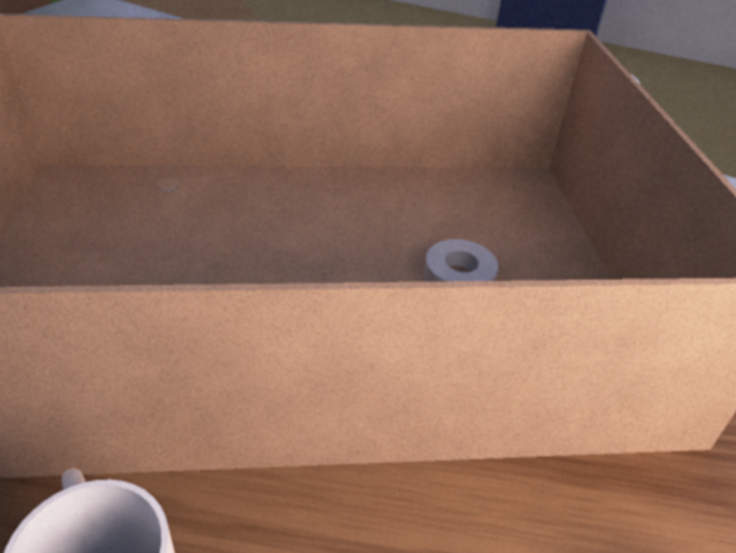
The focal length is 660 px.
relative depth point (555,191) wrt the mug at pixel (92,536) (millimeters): 405
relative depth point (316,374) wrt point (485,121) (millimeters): -340
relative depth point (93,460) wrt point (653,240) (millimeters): -123
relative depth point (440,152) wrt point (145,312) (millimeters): 409
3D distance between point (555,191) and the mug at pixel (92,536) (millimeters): 593
